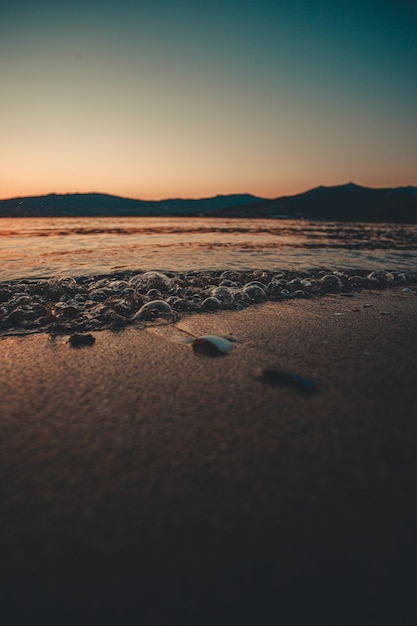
1. The beach debris at pixel (x=287, y=380) from the small shell at pixel (x=212, y=345), distance, in centimeters?
about 6.8 cm
2. Need depth of the small shell at pixel (x=212, y=345) from the camera. [centimeters]
about 28.2 cm
3. How far off is the beach debris at pixel (x=287, y=380) from whoever took this picture, in centimeters?
about 23.4 cm
4. Please report the distance between the lens and the bubble at pixel (x=155, y=312). [centimeters]
about 37.0 cm
